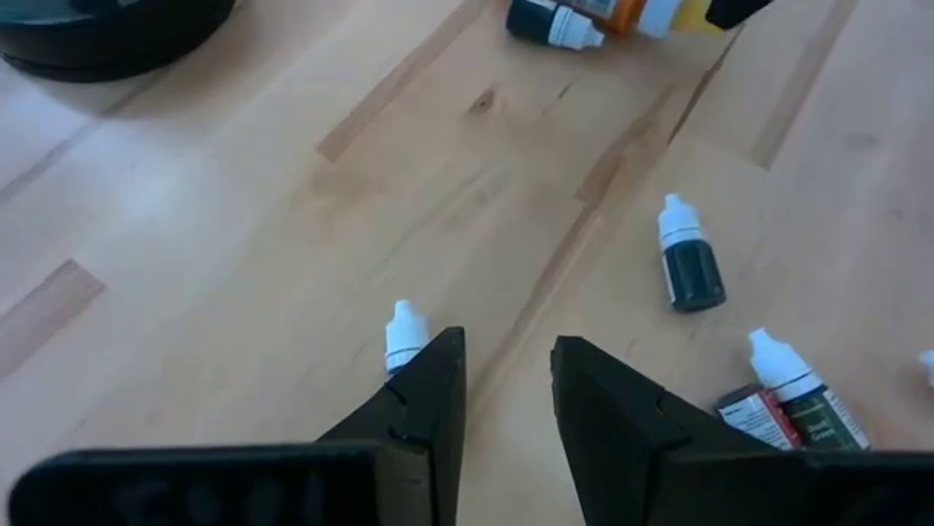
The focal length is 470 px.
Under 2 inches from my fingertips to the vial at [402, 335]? no
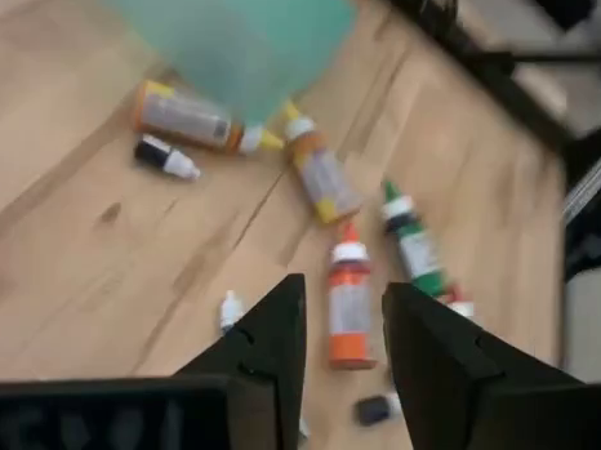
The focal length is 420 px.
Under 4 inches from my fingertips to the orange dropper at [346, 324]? no
